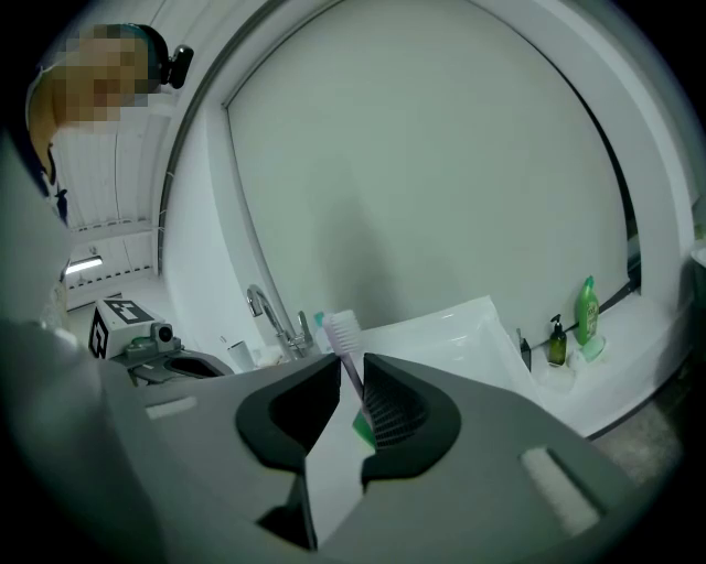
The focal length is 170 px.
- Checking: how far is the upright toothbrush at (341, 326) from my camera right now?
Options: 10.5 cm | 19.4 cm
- 10.5 cm
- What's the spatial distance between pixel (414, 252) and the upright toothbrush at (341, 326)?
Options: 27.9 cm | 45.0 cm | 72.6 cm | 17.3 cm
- 45.0 cm
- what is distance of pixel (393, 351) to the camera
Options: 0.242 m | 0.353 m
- 0.353 m
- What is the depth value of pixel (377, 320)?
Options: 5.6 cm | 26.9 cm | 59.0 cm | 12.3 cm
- 59.0 cm
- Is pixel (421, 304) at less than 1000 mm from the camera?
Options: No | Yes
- Yes
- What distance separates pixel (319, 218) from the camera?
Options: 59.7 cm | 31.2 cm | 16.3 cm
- 59.7 cm
